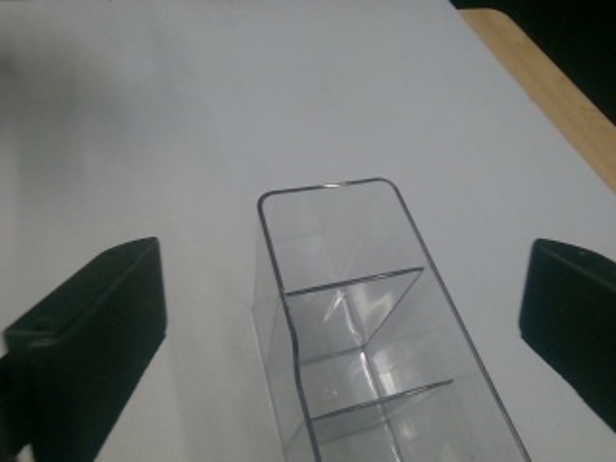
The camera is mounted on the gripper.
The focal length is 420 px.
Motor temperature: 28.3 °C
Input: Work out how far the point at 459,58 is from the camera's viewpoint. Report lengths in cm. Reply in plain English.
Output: Judging by eye, the point at 459,58 is 43.9 centimeters from the camera.
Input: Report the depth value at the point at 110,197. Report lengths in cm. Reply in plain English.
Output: The camera depth at the point at 110,197 is 27.7 centimeters.
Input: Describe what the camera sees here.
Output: A clear plastic container with dividers sits on a white surface, between two dark gripper fingers at the left and right edges. A strip of light wood runs along the upper right, with a dark area beyond it. The container's compartments look empty.
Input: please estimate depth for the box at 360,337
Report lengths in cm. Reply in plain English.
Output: Measured from the camera, the box at 360,337 is 24.8 centimeters away.
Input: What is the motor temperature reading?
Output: 28.3 °C
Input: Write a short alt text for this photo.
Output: Clear divided container between dark gripper fingers
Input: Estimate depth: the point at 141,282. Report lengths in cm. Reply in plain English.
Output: The distance from the camera to the point at 141,282 comes out to 8.0 centimeters.
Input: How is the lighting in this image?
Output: Rather dim and muted
